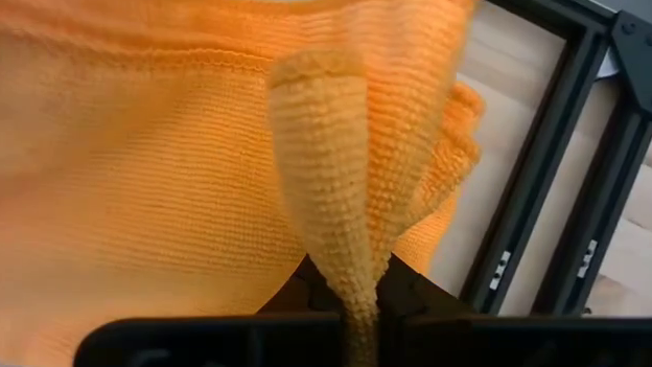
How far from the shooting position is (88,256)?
0.171 metres

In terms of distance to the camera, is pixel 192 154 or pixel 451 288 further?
pixel 451 288

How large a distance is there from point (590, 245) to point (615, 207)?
0.033 m

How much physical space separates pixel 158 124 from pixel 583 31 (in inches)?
11.84

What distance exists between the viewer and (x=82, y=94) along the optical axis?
0.193m

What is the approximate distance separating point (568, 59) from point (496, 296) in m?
0.183

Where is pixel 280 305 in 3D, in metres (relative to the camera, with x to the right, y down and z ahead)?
(-0.008, 0.022, 0.061)

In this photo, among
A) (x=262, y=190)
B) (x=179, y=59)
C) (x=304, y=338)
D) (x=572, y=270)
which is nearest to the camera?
(x=304, y=338)

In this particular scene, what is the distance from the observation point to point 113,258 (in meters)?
0.170

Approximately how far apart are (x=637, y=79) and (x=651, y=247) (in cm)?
12.5

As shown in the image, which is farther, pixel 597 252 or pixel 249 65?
pixel 597 252

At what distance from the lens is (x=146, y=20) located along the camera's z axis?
0.670 ft

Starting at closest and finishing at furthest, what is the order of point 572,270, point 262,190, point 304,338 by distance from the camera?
point 304,338, point 262,190, point 572,270

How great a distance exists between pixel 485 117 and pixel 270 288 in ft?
0.662

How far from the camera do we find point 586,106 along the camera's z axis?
260mm

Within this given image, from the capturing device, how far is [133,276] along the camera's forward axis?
17.0 cm

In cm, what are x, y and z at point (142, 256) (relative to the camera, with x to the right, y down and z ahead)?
(-9.3, 3.7, 16.8)

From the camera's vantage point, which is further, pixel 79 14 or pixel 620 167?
pixel 620 167

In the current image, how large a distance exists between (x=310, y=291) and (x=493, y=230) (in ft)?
0.720

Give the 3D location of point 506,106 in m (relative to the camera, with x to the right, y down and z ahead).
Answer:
(0.138, -0.059, 0.260)

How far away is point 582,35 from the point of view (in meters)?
0.250

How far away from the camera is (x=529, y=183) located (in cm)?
24.2

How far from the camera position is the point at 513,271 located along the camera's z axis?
9.32 inches
